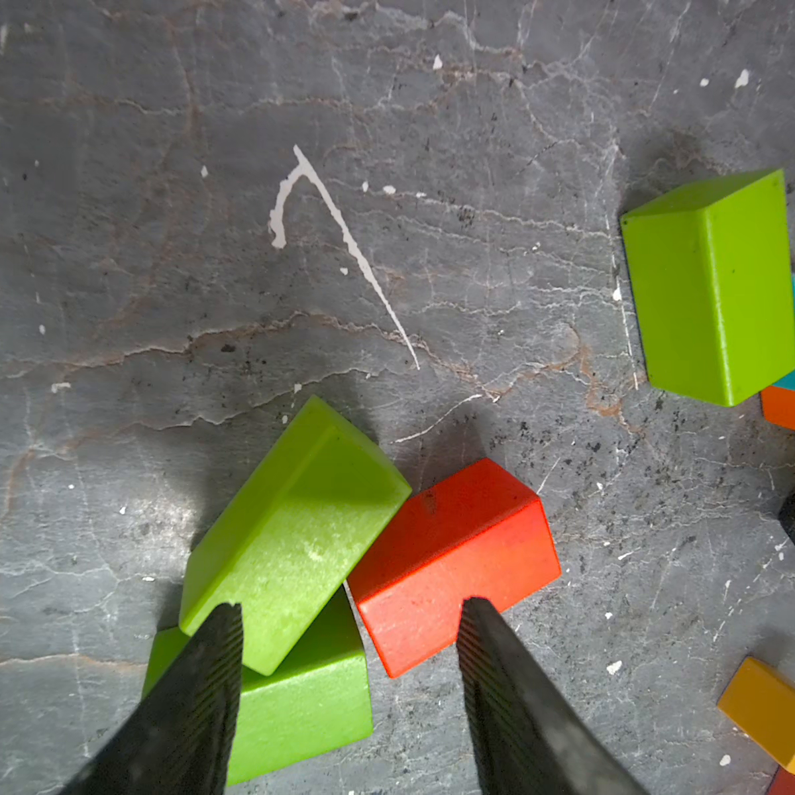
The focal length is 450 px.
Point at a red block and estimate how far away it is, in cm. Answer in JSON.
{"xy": [465, 542], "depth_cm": 12.5}
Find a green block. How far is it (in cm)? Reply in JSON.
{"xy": [707, 238], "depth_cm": 12.3}
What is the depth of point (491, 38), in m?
0.126
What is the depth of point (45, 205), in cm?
10.9
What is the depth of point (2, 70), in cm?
10.1
